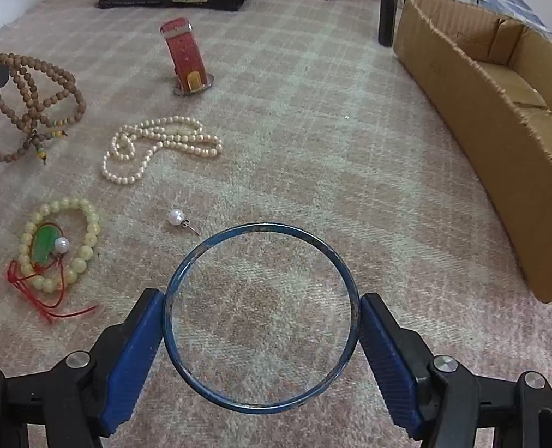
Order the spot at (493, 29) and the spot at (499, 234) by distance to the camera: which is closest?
spot at (499, 234)
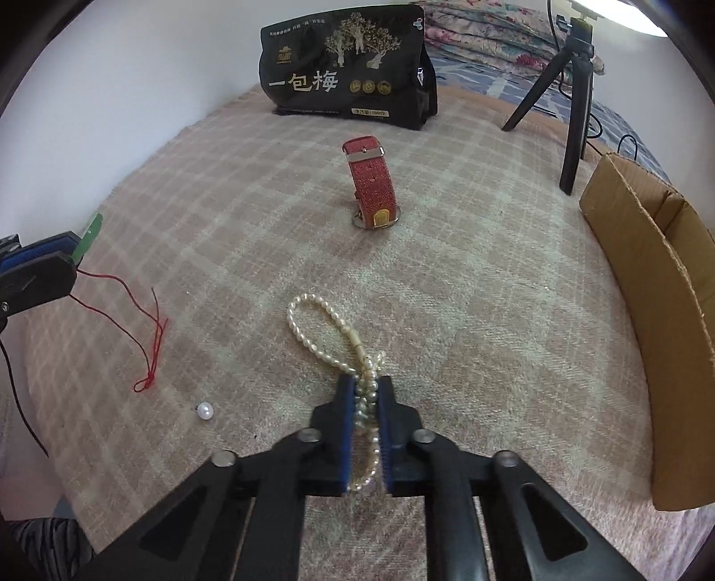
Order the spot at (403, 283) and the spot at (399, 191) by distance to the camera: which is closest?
spot at (403, 283)
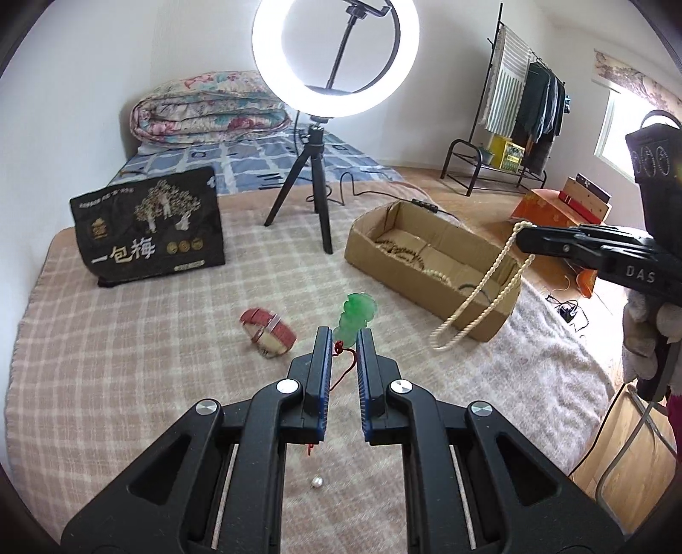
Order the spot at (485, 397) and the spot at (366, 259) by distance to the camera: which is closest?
spot at (485, 397)
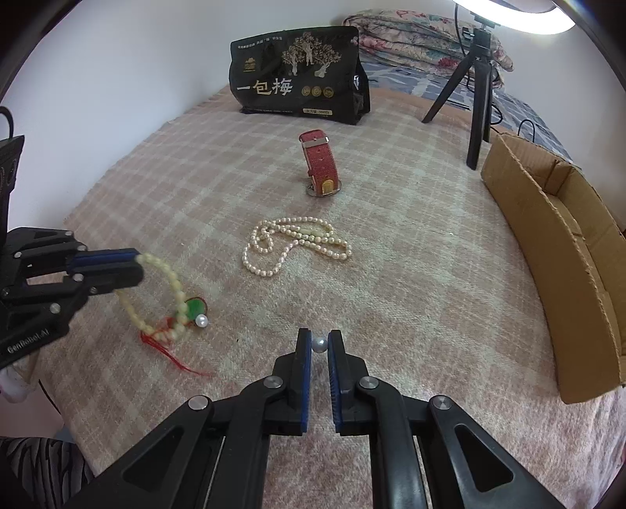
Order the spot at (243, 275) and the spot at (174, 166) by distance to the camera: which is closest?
spot at (243, 275)
